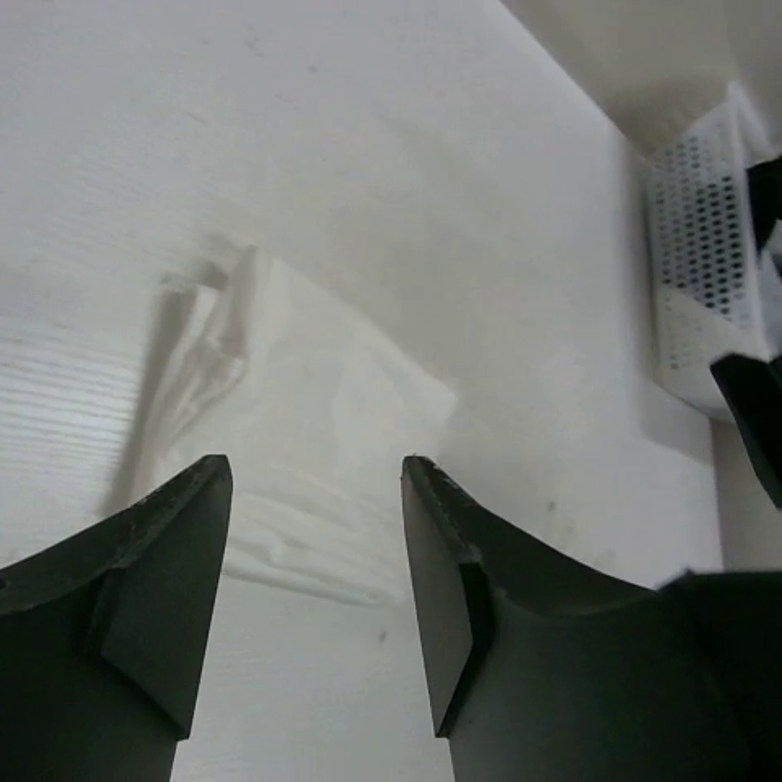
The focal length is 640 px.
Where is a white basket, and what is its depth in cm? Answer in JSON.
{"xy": [701, 232], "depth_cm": 63.3}
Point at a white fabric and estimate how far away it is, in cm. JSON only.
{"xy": [277, 382], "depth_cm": 31.6}
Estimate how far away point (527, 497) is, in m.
0.455
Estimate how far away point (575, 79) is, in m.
0.632
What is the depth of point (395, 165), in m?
0.407
